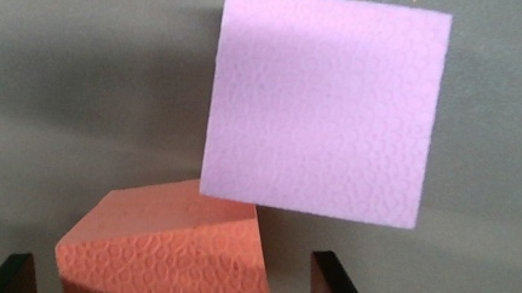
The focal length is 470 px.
I need the offset from my fingertips to the pink block seen at <327, 80> along my own left/right, up/down and forward/back axes. Measure in centimetres. Count right and up and forward as positive. Answer: 4.3, 6.6, -3.1
The orange block seen at <162, 274> closer than 2 cm to the fingertips? True or false? Answer: false
